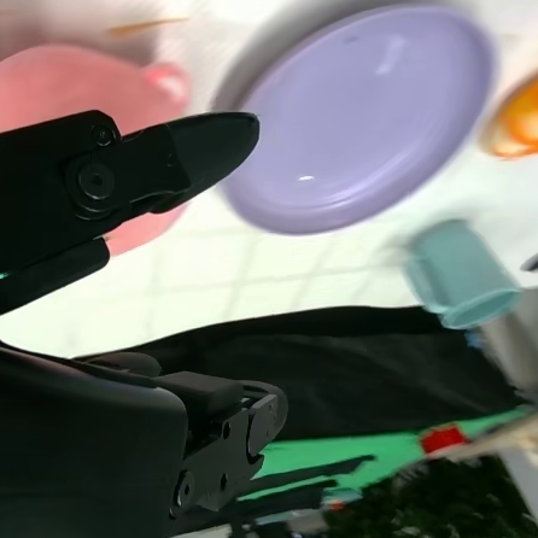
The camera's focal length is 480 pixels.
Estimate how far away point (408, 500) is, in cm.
427.3
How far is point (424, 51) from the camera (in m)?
0.305
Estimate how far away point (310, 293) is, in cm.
57.5
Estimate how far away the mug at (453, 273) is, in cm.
50.2
